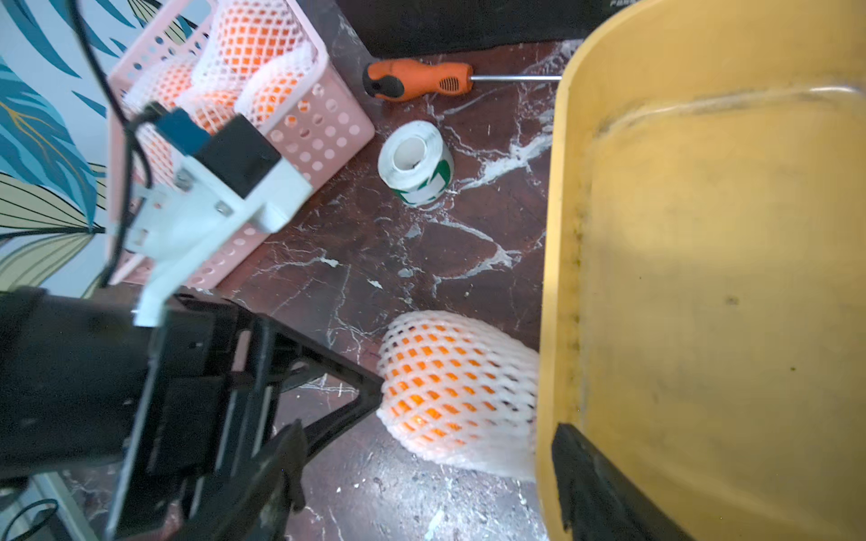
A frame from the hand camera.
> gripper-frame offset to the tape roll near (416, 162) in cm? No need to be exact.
1 centimeter left, then 5 centimeters up, then 17 centimeters forward
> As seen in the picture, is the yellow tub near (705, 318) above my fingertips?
yes
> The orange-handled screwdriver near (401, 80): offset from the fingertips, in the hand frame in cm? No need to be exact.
2 centimeters left, then 10 centimeters up, then 23 centimeters forward
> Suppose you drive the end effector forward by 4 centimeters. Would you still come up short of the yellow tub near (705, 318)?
yes
